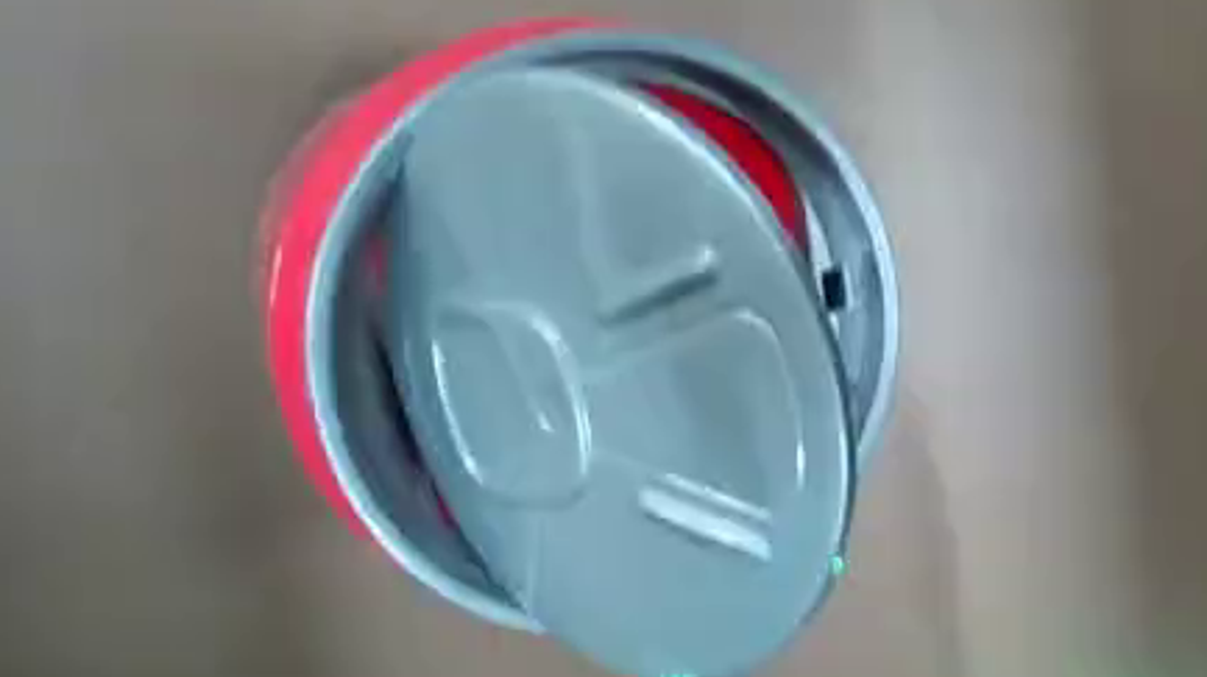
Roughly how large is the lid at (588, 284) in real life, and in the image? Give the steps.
Physical size: about 15.1 cm
Edge pixels: (512, 67), (724, 674)
Apparent size = sqrt((724 - 512)^2 + (674 - 67)^2) = 643 px
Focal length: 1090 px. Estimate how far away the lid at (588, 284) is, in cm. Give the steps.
Distance = focal length * physical size / apparent size = 1090 * 15.1 / 643 = 25.6 cm
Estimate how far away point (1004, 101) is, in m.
0.566
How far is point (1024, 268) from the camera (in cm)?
59.4
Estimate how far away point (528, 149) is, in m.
0.256
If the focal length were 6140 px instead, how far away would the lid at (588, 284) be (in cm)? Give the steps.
Distance = focal length * physical size / apparent size = 6140 * 15.1 / 643 = 144.2 cm
